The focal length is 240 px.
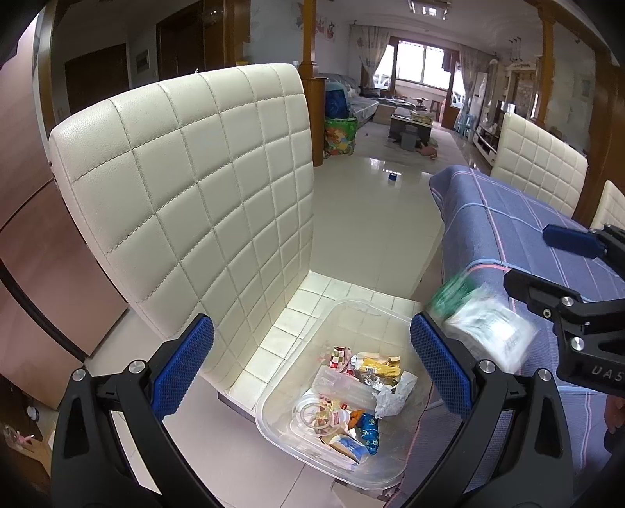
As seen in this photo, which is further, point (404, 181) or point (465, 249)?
point (404, 181)

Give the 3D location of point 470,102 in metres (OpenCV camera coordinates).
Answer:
(3.536, -3.315, 3.720)

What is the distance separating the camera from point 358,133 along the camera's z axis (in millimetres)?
3181

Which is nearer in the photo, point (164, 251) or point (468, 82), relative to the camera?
point (164, 251)

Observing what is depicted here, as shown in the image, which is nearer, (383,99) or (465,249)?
(465,249)

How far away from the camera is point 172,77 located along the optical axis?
7.057 feet

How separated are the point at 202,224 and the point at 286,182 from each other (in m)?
0.18

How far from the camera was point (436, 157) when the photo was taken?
275.1 centimetres

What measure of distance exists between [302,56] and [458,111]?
14.622 ft

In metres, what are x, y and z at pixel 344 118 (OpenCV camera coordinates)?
(0.351, -1.400, 2.270)

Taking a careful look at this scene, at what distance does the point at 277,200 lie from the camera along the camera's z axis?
0.38m

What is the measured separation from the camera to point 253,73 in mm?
261

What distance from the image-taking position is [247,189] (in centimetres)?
31.2

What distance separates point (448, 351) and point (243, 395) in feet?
1.47

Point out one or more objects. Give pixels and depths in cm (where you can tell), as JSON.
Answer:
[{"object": "clear plastic tub", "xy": [281, 395]}, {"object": "cream quilted chair", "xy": [188, 188], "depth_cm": 22.2}, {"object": "table", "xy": [520, 235]}, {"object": "bright window", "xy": [424, 65]}]

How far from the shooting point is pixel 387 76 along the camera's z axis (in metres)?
4.38

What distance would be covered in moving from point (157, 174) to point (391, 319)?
38.0 cm

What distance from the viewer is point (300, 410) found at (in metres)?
0.36
